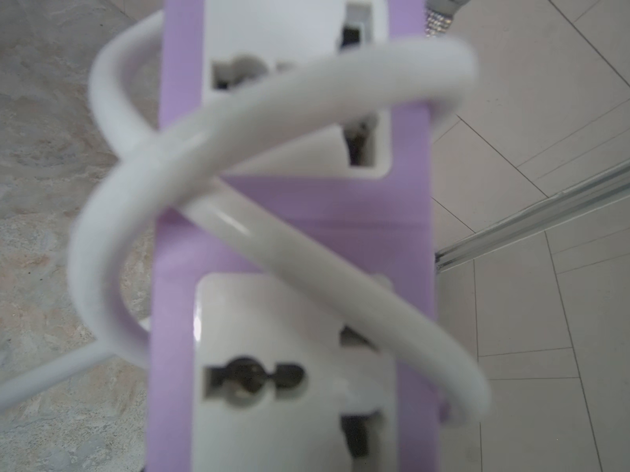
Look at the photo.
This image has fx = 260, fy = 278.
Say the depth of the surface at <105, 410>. 234 mm
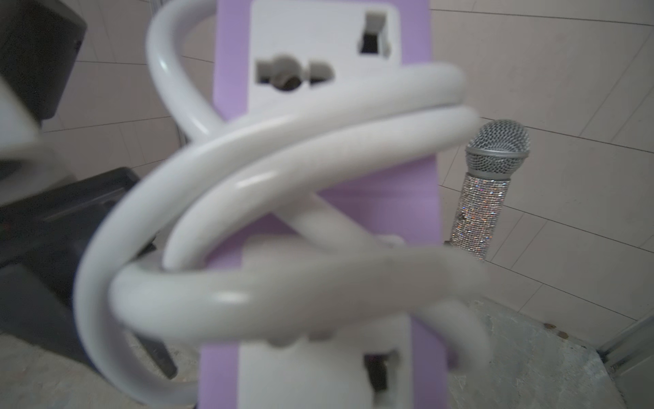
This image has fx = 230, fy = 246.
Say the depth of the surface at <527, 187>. 427 mm
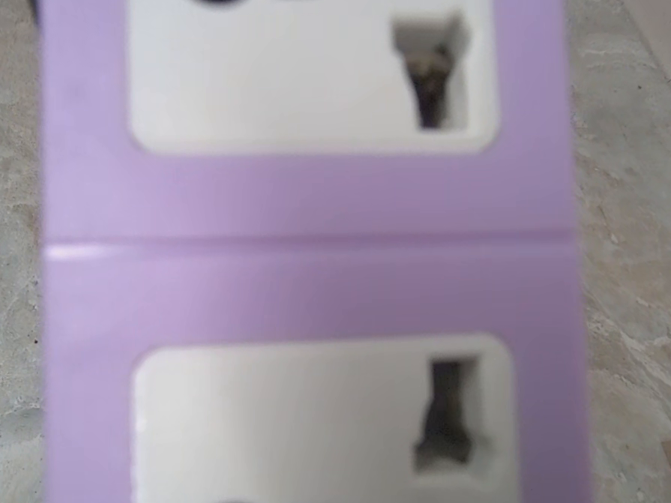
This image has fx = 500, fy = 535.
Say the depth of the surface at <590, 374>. 374 mm
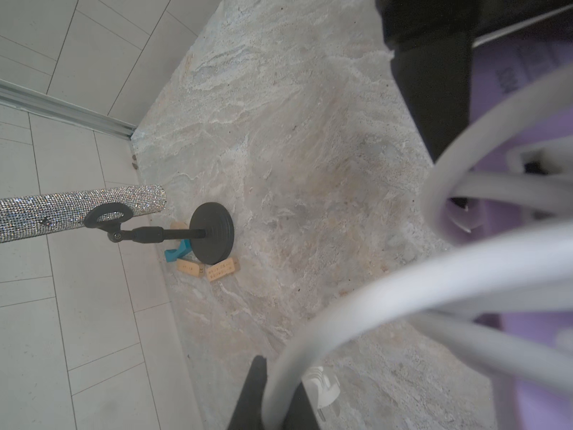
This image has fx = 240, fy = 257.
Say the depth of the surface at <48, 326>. 370 mm
